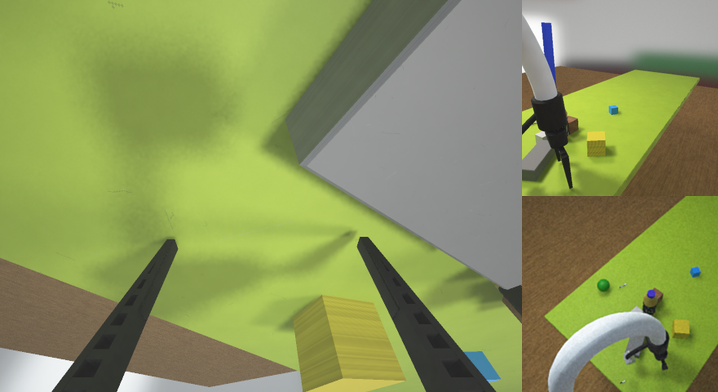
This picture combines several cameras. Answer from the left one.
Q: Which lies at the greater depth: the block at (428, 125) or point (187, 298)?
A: The more distant is point (187, 298).
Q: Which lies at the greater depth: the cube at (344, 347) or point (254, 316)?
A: The more distant is point (254, 316).
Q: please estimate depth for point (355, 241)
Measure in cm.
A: Looks like 13.4 centimeters.
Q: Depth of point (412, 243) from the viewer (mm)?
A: 137 millimeters or so.
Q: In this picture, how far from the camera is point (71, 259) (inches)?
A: It's 5.3 inches away.
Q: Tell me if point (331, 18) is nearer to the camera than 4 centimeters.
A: No.
